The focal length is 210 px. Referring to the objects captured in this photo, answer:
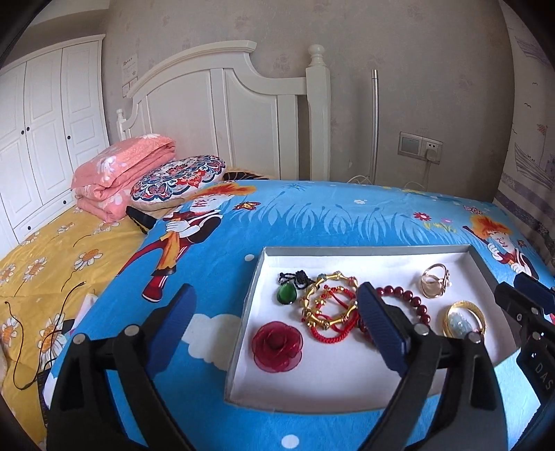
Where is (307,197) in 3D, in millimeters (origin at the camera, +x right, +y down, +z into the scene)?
(58, -59, 406)

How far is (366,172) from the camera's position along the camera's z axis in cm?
76.3

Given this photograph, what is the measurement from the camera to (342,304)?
0.20 m

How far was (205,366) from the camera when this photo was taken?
153mm

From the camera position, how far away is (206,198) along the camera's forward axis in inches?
16.61

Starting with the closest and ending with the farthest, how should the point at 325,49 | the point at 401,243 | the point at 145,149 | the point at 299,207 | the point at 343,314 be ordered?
the point at 343,314, the point at 401,243, the point at 299,207, the point at 325,49, the point at 145,149

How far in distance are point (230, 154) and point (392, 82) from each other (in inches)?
29.59

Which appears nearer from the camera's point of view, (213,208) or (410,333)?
(410,333)

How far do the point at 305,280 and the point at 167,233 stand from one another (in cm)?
24.4

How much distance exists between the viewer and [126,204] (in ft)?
2.57

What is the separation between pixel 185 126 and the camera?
959 millimetres

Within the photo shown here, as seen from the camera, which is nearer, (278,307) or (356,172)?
(278,307)

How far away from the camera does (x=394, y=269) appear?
22.5 cm

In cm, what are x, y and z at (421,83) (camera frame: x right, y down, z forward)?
(50.7, -50.8, 49.1)

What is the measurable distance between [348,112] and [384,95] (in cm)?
16.0

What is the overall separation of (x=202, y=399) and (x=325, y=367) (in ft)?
0.35

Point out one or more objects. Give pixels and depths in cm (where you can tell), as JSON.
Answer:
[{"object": "red rose brooch", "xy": [276, 346], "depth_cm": 15.0}, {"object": "white headboard", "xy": [225, 114], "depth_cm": 83.6}, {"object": "gold link bracelet", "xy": [330, 305]}, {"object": "white tray", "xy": [347, 375], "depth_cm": 13.9}, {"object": "patterned cushion", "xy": [177, 177], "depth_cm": 62.5}, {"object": "green pendant", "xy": [287, 295], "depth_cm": 21.2}]

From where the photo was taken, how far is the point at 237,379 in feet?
0.43
